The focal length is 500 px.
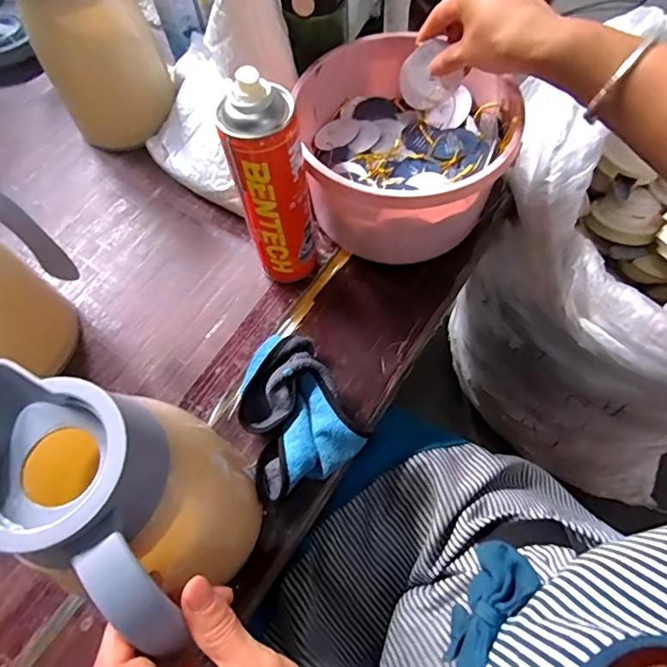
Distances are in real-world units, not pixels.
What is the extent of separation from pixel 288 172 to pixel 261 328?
17.8 cm

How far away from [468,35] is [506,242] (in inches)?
11.27

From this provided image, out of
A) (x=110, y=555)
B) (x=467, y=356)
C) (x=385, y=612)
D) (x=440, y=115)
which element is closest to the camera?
(x=110, y=555)

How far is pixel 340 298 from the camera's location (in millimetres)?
547

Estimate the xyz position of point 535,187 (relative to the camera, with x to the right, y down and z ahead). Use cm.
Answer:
(21.9, -15.8, 54.2)

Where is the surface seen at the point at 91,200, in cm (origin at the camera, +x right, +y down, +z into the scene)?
(-31.1, -17.1, 64.2)

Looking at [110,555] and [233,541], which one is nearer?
[110,555]

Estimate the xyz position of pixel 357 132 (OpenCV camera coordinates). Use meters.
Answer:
(0.026, -0.221, 0.549)

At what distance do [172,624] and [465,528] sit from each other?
0.33 meters

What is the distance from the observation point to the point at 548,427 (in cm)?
84.8

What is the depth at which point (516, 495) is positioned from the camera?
20.49 inches

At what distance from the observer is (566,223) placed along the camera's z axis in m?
0.52

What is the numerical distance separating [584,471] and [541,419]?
11.29 inches

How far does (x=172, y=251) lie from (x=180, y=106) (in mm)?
191

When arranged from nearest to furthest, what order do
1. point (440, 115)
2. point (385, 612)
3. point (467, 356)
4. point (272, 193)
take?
1. point (272, 193)
2. point (385, 612)
3. point (440, 115)
4. point (467, 356)

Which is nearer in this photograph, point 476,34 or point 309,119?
point 476,34

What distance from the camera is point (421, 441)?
20.63 inches

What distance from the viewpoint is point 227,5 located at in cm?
47.6

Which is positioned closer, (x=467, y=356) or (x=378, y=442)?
(x=378, y=442)

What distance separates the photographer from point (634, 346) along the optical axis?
0.48m

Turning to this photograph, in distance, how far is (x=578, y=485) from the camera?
1.09 meters

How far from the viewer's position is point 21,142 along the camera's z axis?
2.292 feet

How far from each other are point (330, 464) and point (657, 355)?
1.056ft
